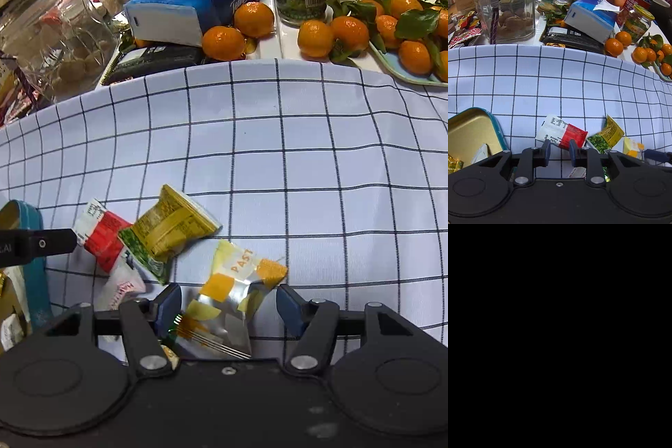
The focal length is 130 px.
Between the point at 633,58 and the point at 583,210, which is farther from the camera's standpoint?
the point at 633,58

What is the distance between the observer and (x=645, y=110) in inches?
9.66

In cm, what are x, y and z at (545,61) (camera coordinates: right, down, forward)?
(-2.5, -9.0, 21.5)

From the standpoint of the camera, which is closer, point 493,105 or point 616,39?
point 493,105

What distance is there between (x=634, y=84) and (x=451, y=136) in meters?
0.403

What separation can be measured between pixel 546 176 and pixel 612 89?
0.208m

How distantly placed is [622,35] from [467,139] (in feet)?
1.286

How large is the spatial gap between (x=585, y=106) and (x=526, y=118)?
4.21 inches

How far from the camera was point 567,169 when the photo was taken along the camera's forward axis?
193 mm

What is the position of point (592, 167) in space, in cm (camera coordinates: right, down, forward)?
(2.0, 3.4, 7.2)

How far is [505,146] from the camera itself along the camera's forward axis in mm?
171

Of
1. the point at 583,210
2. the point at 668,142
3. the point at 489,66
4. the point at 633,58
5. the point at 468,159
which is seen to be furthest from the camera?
the point at 633,58

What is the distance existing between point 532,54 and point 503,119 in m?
0.123

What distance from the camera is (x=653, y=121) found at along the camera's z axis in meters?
0.239

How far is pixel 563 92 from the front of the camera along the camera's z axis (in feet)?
0.755

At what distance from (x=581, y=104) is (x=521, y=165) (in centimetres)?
17.4

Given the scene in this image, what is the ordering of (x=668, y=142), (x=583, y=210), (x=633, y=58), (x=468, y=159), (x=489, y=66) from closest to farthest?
(x=583, y=210) → (x=468, y=159) → (x=489, y=66) → (x=668, y=142) → (x=633, y=58)

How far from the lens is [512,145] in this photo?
194 mm

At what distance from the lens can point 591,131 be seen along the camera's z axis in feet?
0.711

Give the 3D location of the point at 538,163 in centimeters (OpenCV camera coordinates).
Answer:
(-1.7, 4.2, 9.8)

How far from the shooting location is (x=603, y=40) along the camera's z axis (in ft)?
0.792

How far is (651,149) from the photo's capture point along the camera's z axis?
0.219 meters

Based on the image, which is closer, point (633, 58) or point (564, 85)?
point (564, 85)
